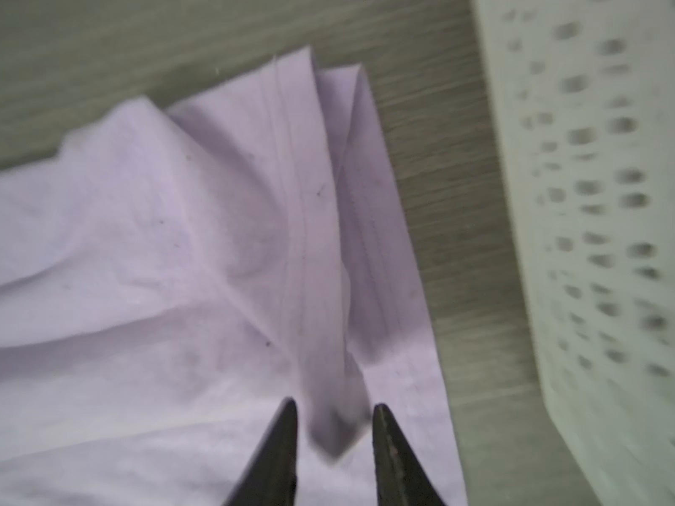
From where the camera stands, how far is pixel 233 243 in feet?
0.354

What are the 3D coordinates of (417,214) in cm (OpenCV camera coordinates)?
(3.4, -1.5, 12.2)

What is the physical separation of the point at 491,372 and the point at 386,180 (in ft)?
0.303

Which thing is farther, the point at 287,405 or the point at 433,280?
the point at 433,280

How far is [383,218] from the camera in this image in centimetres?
12.3

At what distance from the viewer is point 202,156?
105 mm

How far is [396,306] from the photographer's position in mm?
125

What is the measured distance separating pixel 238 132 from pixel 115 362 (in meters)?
0.098

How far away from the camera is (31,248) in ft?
0.383

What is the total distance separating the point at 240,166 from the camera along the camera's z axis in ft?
0.361

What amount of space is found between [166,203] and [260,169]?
0.121 ft

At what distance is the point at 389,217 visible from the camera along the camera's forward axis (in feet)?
0.403

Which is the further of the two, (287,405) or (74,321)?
(74,321)

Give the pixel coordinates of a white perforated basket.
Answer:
(631, 219)

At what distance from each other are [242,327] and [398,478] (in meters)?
0.075

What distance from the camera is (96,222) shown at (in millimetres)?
111

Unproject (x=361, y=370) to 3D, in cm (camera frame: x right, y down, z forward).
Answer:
(1.1, 5.0, 12.8)
